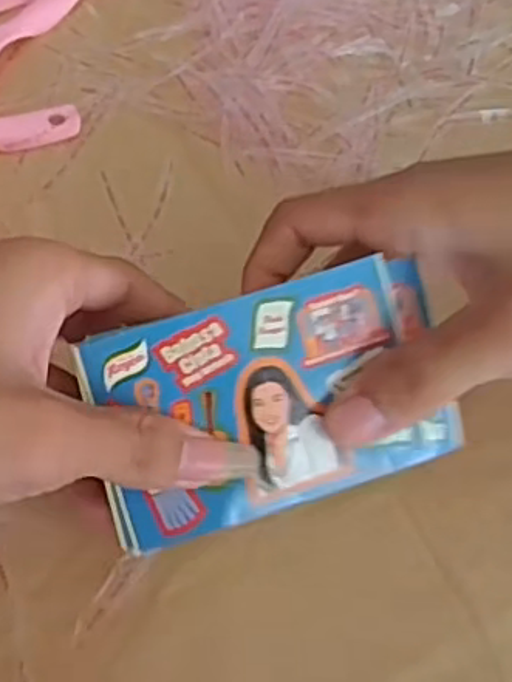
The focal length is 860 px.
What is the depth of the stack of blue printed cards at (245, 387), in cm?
24.6
